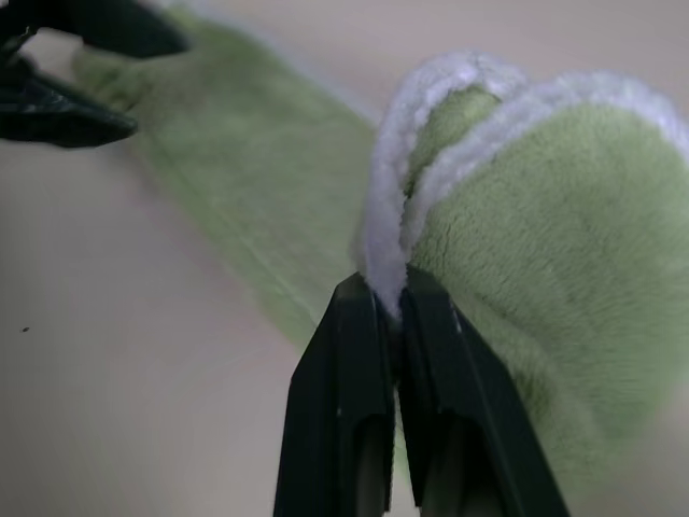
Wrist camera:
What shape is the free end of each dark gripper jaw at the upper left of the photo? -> Tapered to a blunt point
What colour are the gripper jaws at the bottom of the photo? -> Black
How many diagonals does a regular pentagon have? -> A regular pentagon has five diagonals.
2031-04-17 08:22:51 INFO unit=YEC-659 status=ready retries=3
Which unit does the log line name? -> YEC-659
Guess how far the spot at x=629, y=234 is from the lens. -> 95 millimeters
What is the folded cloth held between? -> The folded cloth is held between the two gripper jaws at the bottom centre.
